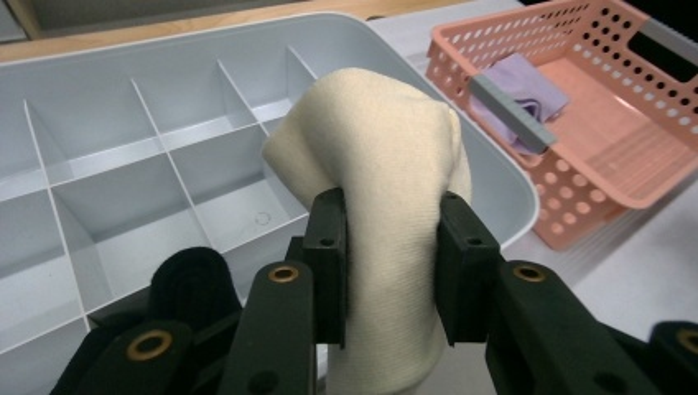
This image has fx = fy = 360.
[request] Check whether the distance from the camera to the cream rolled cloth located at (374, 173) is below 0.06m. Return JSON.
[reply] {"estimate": false}
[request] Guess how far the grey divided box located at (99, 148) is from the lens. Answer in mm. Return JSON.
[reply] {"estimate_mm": 267}
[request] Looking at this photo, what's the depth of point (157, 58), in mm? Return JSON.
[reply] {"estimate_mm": 249}
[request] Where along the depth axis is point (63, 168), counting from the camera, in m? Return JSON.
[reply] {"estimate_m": 0.234}
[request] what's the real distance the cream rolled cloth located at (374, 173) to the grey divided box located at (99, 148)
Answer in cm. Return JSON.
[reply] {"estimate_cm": 27.3}
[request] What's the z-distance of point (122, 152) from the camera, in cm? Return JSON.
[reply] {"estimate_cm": 27.3}
